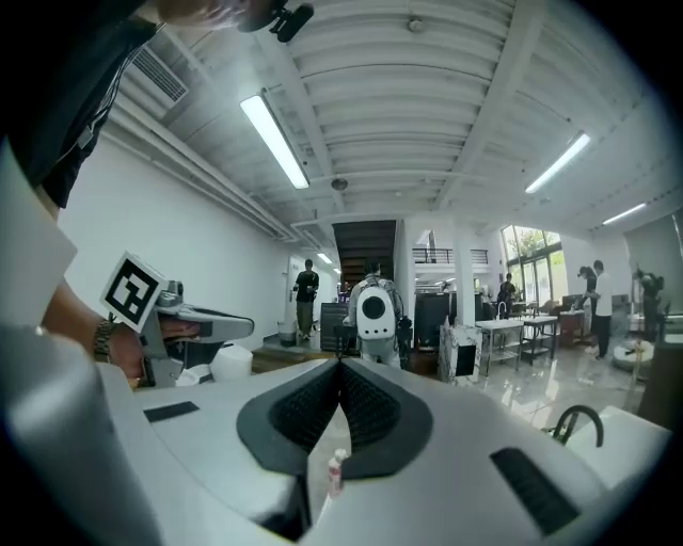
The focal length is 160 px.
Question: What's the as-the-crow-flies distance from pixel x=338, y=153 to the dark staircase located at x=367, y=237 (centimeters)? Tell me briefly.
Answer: Roughly 190 cm.

